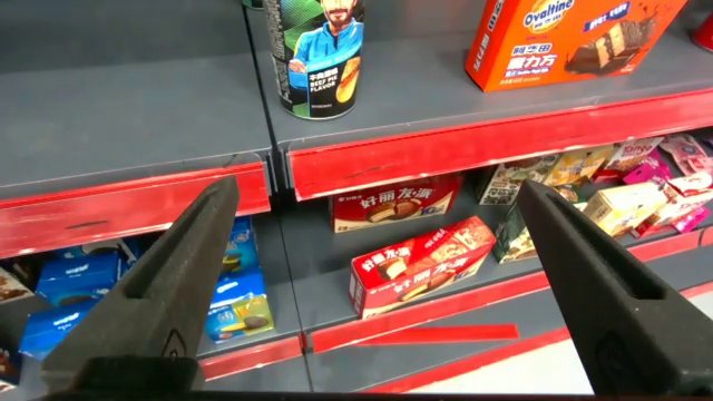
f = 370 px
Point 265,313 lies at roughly 56.2 cm from the camera.
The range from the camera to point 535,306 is 104.8 cm.
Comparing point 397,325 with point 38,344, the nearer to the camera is point 38,344.
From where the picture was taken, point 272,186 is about 29.6 cm away.
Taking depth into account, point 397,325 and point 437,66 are 47.7 cm apart.
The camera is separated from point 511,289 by 71.8 cm.
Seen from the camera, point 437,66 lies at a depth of 37.5 cm.
